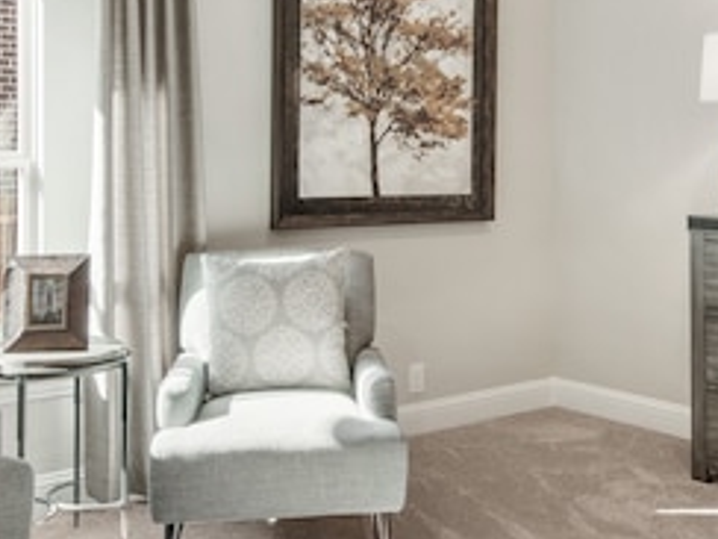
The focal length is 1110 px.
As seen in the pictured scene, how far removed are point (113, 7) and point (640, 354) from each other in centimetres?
262

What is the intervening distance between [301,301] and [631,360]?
6.05 ft

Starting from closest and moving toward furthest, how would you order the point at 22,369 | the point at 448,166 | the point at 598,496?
1. the point at 22,369
2. the point at 598,496
3. the point at 448,166

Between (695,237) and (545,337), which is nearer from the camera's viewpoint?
(695,237)

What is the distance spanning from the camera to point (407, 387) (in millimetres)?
4669

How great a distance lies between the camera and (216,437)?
307 centimetres

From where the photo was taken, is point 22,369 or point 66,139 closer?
point 22,369

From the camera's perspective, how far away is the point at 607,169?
4835 mm

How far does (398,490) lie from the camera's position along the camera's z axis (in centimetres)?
310

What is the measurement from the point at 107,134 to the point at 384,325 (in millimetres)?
1474

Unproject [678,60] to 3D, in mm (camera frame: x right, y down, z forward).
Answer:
(1334, -872, 4502)

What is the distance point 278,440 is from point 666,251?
7.34 ft

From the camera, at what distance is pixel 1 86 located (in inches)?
154

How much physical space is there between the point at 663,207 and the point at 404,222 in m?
1.10

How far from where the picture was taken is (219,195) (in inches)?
161

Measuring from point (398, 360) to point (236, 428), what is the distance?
160 centimetres

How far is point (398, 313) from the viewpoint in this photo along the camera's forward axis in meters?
4.62

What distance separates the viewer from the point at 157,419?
3.39 metres

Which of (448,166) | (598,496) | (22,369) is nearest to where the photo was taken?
(22,369)

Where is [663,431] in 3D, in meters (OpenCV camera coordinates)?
(1.28, 0.67, 4.64)

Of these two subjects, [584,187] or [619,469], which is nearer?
[619,469]

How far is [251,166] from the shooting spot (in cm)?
415

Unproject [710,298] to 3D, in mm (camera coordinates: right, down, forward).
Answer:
(1254, 102, 3896)
